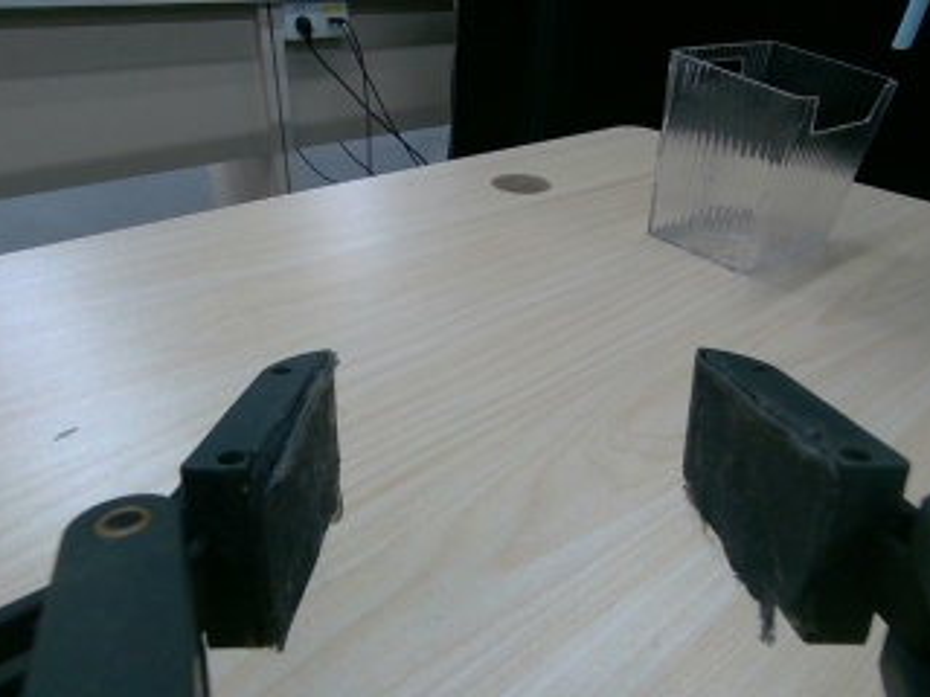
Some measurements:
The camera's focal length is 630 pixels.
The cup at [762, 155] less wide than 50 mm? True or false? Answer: false
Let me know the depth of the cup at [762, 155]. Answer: approx. 347 mm
